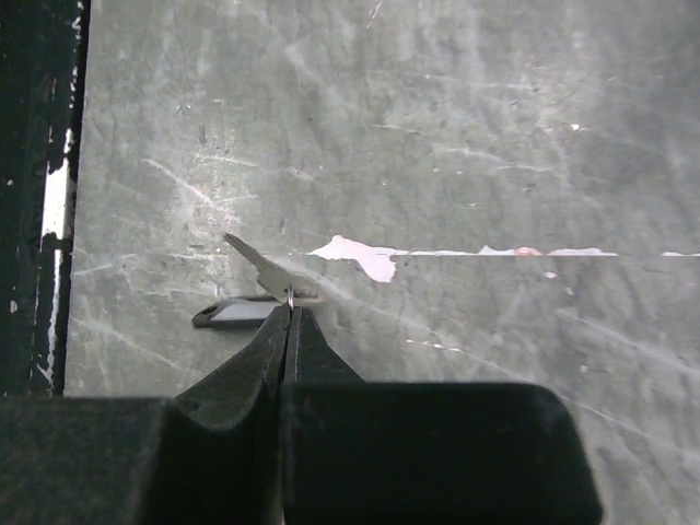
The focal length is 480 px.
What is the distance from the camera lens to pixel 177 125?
0.20 metres

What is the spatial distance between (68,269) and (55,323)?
23mm

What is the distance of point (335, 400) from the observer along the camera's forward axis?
34 millimetres

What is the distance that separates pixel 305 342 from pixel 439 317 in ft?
0.29

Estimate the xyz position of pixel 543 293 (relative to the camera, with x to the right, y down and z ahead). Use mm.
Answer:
(73, 12, 185)

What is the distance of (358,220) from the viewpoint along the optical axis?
0.19 meters

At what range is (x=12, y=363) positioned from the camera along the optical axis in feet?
0.61

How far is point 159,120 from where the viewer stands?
0.20 m

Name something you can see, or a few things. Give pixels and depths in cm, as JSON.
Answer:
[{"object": "silver key", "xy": [261, 266], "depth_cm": 18.9}]

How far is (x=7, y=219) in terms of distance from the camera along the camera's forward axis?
193mm

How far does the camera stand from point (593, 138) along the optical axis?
0.19 metres

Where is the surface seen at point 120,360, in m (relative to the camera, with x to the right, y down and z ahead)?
(-0.094, 0.040, 0.187)

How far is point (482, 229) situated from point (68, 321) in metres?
0.17

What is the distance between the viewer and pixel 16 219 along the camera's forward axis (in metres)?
0.19

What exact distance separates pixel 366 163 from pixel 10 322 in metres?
0.16
